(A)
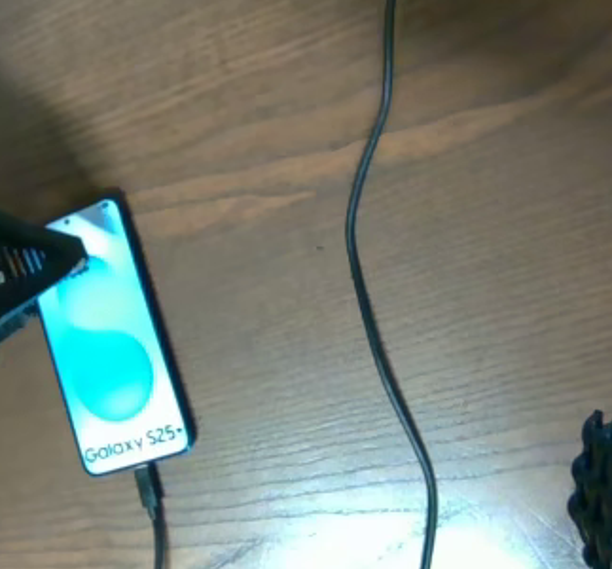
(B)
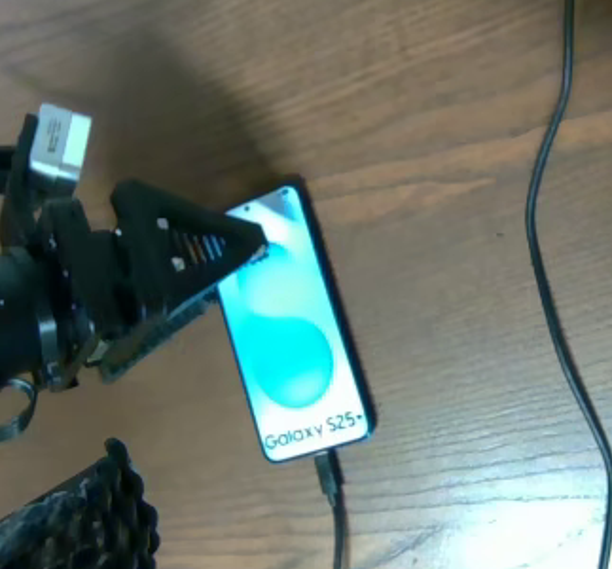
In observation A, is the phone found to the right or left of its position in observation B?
left
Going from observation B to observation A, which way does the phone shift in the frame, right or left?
left
